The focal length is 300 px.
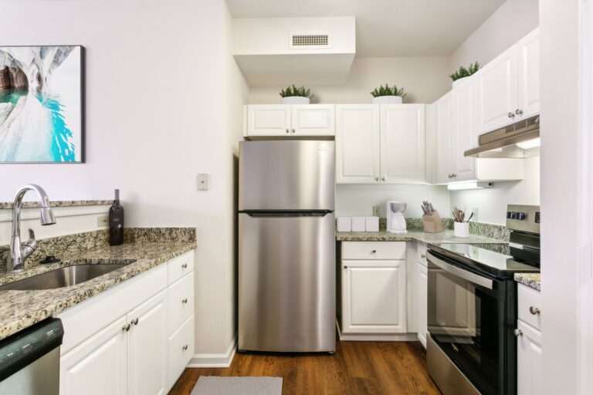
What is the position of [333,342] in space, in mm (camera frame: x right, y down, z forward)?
(273, 1077, 2229)

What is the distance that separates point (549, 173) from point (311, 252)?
5.25ft

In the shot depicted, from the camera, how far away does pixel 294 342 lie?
222 centimetres

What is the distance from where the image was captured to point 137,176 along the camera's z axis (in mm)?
2113

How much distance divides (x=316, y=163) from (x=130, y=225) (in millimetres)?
1397

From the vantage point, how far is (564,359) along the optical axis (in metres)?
0.76

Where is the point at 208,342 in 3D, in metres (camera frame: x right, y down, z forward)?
(-0.62, 1.02, 2.12)

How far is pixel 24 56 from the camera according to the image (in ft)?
6.85

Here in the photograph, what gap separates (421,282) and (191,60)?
2.34m

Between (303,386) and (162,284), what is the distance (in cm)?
109

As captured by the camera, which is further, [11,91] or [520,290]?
[11,91]

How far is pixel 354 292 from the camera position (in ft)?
7.86

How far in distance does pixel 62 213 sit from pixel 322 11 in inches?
88.7

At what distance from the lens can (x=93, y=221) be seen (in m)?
1.89

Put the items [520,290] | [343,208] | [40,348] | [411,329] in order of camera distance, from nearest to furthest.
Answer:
[40,348] → [520,290] → [411,329] → [343,208]

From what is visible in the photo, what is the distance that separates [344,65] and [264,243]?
169cm

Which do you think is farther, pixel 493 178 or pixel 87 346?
pixel 493 178

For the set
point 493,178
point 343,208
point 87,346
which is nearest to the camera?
point 87,346

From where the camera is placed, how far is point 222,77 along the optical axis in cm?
213

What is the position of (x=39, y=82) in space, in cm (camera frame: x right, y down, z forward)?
(-179, -80, 208)

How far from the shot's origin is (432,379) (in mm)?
1933

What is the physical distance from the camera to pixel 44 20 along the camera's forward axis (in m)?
2.10

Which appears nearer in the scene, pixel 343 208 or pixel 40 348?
pixel 40 348
